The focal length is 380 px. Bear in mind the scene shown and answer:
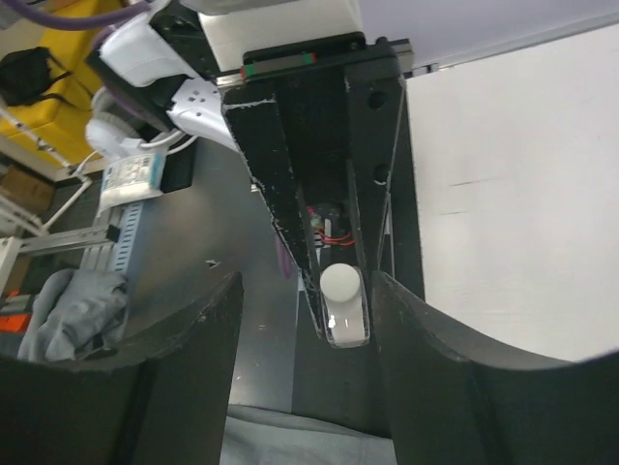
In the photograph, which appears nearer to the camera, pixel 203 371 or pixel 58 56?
pixel 203 371

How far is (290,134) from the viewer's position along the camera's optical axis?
17.3cm

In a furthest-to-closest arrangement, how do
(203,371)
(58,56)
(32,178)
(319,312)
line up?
(32,178)
(58,56)
(319,312)
(203,371)

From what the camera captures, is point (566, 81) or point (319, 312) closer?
point (319, 312)

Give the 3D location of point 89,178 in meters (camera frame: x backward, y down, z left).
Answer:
(-2.227, -0.349, 1.316)

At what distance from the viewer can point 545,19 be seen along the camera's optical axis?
551mm

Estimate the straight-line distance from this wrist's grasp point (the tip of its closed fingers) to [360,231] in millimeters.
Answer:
43

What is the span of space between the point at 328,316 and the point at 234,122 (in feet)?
0.306

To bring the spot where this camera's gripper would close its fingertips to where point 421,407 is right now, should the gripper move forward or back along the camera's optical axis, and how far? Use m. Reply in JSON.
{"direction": "back", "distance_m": 0.065}

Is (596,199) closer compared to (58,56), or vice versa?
(596,199)

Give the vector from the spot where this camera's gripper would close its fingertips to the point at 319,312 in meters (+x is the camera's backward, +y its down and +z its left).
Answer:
(-0.037, 0.019, -0.006)

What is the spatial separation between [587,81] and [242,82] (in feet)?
1.751

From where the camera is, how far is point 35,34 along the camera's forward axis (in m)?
2.194

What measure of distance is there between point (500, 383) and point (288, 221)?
13.4 cm

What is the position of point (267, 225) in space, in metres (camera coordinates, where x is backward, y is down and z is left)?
(-0.580, -0.019, 0.066)

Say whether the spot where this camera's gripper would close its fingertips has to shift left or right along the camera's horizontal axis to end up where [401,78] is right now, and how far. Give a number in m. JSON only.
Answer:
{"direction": "right", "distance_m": 0.036}

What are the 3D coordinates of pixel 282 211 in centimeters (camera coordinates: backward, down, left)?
(-17.4, -1.2, 1.3)

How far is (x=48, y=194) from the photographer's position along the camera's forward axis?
7.734 ft

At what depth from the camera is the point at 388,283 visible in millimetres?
127

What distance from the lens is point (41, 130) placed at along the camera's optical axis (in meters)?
2.011

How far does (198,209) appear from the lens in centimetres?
65.3

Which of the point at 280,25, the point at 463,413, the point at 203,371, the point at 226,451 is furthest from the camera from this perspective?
the point at 226,451

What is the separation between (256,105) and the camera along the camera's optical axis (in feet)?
0.473

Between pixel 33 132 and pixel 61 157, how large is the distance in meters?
0.189

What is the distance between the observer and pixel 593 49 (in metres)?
0.503

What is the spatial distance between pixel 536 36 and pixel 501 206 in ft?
0.963

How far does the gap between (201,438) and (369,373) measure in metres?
0.372
